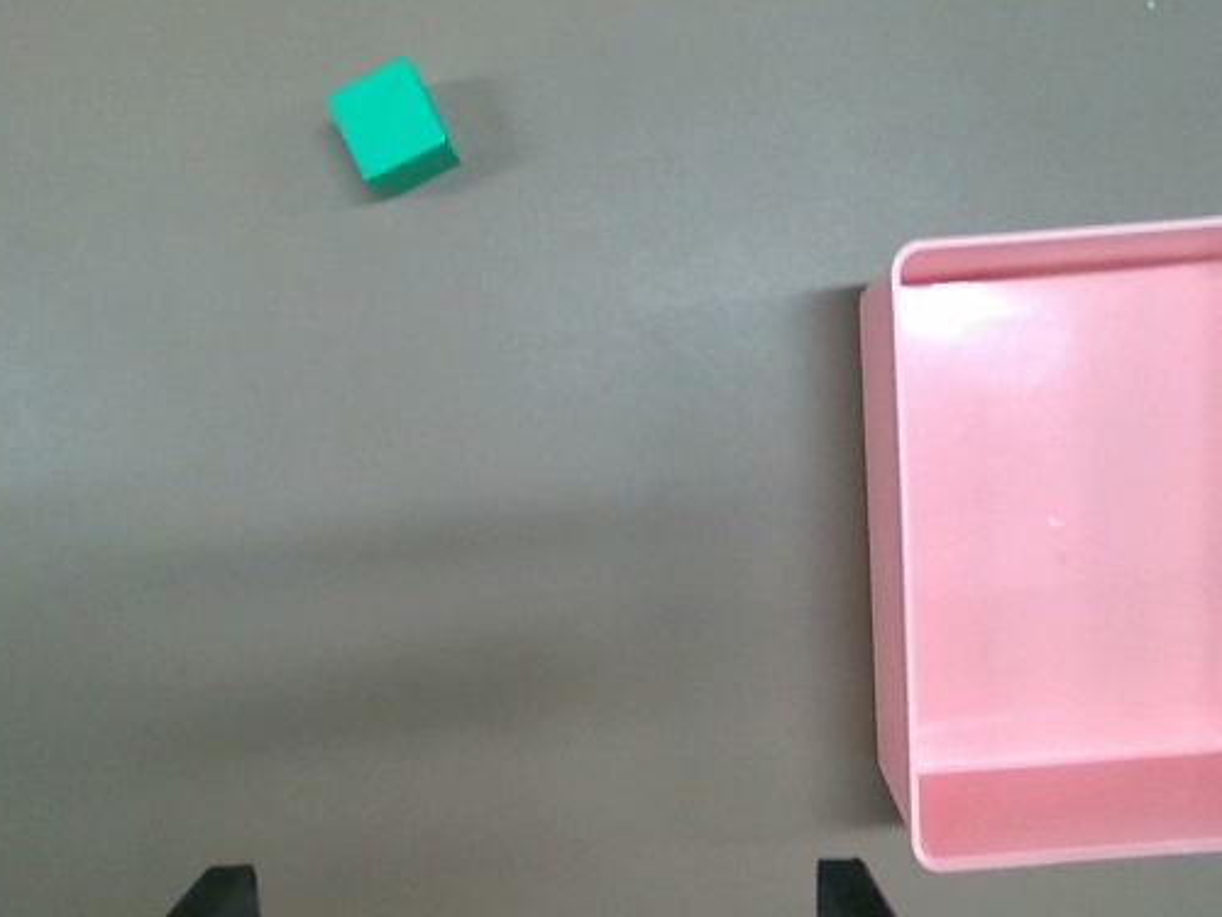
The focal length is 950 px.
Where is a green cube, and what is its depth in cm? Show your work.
Position in the image: (387, 121)
Edge pixels: (350, 150), (434, 108)
Size in the image = sqrt((434 - 350)^2 + (150 - 108)^2) = 94 px
Real size ≈ 4.9 cm
Distance from the camera = focal length * real size / size in the image = 950 * 4.9 / 94 = 49.5 cm
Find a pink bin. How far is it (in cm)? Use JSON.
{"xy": [1125, 416], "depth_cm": 56.1}
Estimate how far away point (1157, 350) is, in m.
0.555
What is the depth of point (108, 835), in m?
0.608
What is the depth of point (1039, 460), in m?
0.566
